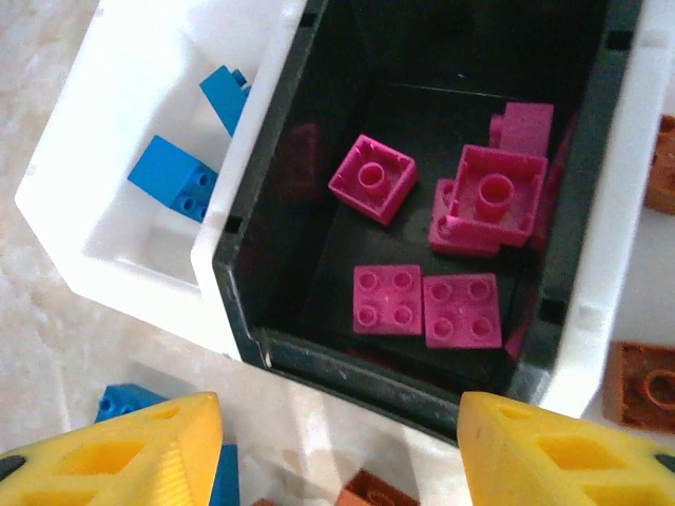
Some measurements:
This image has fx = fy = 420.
If the magenta brick near (462, 318) is nudged a bit to the left in the camera view, does the horizontal gap between it and the blue lego near (170, 174) shrink? -> yes
Which half of the photo, right or left, would you crop off to keep the magenta brick near (462, 318)? -> left
With only leftward moves allowed in the camera's view, which of the blue lego near (170, 174) or the pink lego near (375, 176) should be moved to close the gap between them? -> the pink lego
